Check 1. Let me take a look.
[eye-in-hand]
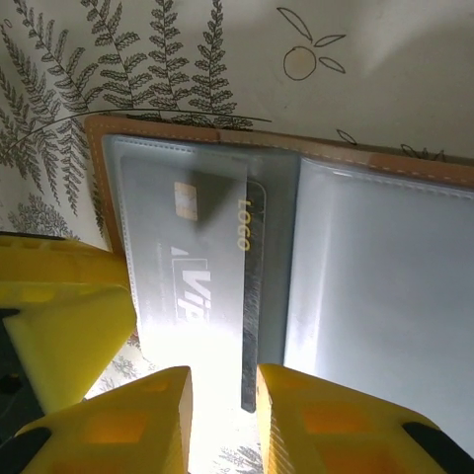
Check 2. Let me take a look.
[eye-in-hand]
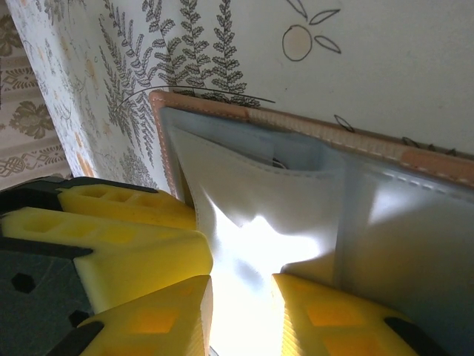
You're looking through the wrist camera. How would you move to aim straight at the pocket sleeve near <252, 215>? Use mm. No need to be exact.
3 to the right; 19 up
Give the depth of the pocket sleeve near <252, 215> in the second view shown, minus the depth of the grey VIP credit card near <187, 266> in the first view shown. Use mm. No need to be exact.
-29
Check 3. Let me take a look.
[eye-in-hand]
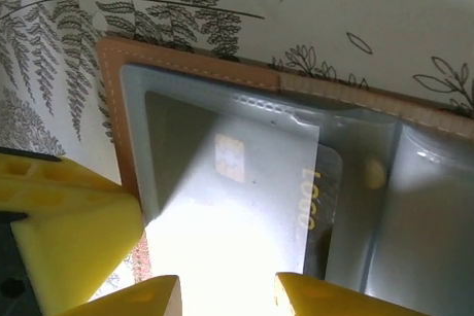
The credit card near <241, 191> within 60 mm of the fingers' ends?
yes
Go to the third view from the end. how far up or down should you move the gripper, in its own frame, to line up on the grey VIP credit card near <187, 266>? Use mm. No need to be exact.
9 up
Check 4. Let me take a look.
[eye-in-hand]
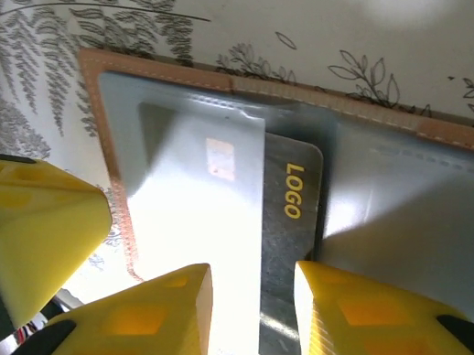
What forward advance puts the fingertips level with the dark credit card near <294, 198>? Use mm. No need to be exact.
8
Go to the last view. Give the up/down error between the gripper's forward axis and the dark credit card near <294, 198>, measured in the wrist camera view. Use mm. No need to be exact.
20 up
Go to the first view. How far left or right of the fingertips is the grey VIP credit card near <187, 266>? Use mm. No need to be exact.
11 to the left
